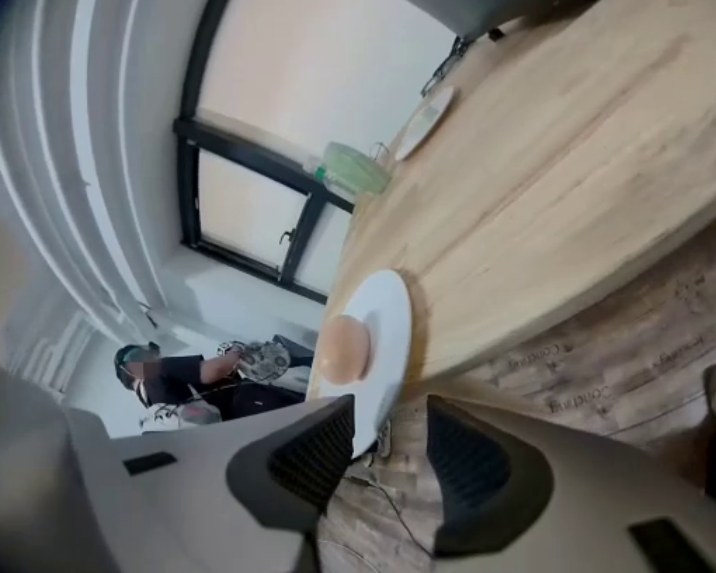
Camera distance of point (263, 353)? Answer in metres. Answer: 1.366 m.
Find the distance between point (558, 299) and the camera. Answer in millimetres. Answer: 52 mm.
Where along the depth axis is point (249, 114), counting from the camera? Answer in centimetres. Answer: 82.3 cm.
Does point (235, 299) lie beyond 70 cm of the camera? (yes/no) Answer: Yes.
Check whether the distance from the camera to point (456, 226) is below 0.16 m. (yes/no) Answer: Yes.
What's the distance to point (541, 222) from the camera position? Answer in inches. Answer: 2.7 in.
